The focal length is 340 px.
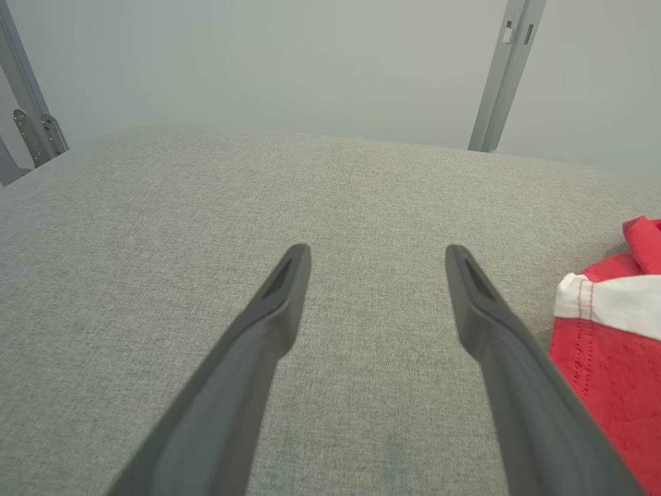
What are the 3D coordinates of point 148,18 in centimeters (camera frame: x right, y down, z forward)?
(-35.8, -45.2, 66.9)

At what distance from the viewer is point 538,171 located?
379mm

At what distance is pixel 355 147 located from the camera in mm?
414

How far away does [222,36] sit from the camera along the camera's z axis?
26.43 inches

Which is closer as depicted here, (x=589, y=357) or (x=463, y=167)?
(x=589, y=357)

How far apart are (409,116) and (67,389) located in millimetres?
714

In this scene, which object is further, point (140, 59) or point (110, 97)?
point (110, 97)

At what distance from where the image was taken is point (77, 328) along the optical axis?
20.7cm

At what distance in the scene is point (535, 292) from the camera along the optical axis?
222mm

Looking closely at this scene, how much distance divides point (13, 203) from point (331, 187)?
0.282 metres

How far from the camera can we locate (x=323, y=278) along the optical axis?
23.2 cm

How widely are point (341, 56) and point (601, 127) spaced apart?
1.953ft

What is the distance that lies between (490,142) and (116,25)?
2.708 ft

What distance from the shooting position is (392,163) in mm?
371

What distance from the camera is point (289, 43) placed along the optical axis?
0.662 meters

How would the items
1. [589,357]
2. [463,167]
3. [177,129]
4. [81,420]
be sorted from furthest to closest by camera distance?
[177,129], [463,167], [81,420], [589,357]

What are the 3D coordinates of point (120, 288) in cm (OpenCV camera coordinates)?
(-13.4, 2.6, 22.8)

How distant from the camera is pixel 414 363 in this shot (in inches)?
7.37

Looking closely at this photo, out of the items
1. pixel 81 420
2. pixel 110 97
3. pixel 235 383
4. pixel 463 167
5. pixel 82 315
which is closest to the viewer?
pixel 235 383

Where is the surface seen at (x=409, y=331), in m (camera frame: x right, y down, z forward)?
(0.048, 0.050, 0.202)

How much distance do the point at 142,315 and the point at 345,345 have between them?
0.123m

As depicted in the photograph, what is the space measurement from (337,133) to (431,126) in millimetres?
212
